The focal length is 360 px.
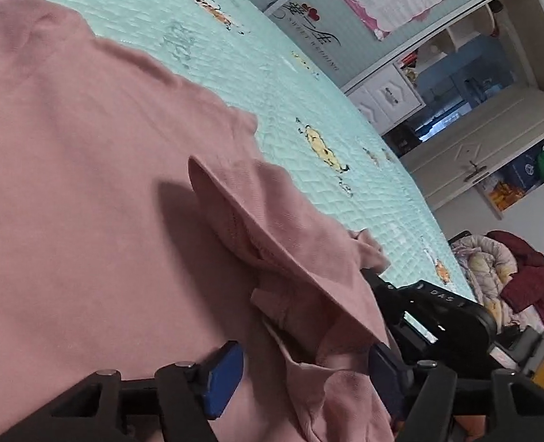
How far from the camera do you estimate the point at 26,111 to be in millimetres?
135

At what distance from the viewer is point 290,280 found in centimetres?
18.0

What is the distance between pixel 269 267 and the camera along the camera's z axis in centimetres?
18.5

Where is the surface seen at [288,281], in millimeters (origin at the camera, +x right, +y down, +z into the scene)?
(8, 31, 181)

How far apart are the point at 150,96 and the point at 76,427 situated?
0.222 metres

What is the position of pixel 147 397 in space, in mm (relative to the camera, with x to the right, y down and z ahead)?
(-35, 47, 85)

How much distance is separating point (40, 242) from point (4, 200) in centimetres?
2.3

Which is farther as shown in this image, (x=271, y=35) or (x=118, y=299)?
(x=271, y=35)

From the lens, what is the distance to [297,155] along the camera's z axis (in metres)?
0.420

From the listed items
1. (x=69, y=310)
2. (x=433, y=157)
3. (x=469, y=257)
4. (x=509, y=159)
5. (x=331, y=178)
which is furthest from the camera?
(x=433, y=157)

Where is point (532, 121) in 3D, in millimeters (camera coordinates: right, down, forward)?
(2008, -860, 2206)

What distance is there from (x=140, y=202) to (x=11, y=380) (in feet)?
0.360

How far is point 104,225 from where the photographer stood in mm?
147

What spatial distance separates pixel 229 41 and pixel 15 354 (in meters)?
0.492

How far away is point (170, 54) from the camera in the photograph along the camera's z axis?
0.304m

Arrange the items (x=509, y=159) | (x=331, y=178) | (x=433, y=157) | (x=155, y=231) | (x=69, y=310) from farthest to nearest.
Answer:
(x=433, y=157) > (x=509, y=159) > (x=331, y=178) > (x=155, y=231) > (x=69, y=310)

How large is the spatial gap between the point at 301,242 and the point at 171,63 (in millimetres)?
217

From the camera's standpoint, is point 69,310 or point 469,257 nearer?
point 69,310

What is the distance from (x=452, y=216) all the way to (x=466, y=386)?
2.758 m

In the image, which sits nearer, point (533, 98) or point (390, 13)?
point (390, 13)

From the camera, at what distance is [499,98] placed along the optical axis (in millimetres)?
2729

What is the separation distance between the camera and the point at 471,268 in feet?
4.867

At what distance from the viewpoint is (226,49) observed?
443 mm
